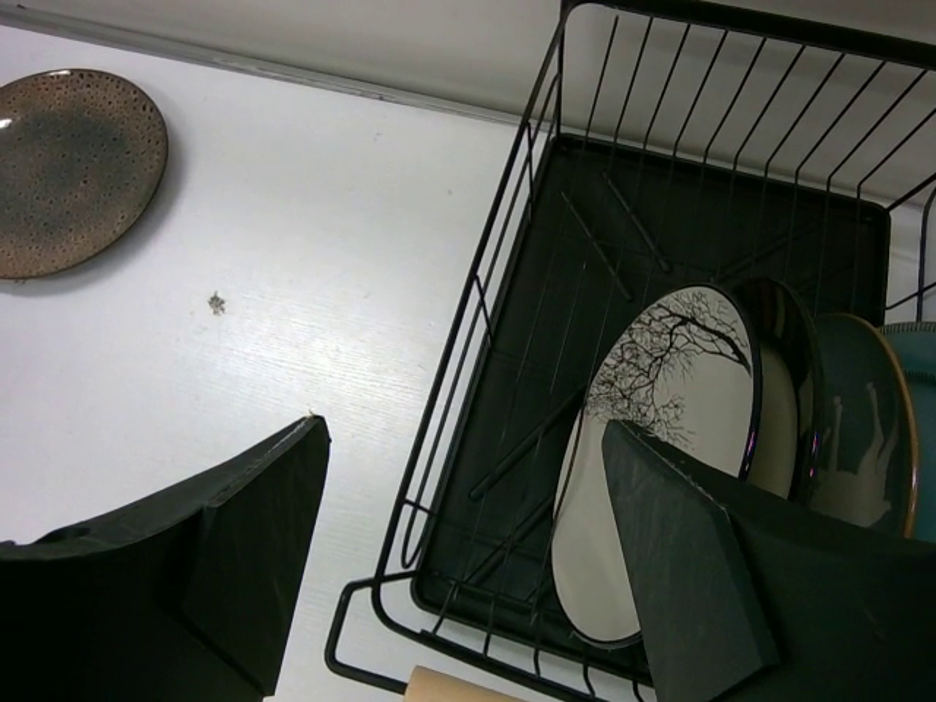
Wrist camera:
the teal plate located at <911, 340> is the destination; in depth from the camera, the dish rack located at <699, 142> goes closer
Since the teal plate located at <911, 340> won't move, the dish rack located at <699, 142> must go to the right in the image to meet it.
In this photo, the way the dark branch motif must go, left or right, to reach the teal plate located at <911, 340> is right.
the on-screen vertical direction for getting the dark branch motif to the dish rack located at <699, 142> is up
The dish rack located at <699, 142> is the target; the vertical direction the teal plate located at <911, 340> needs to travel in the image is up.
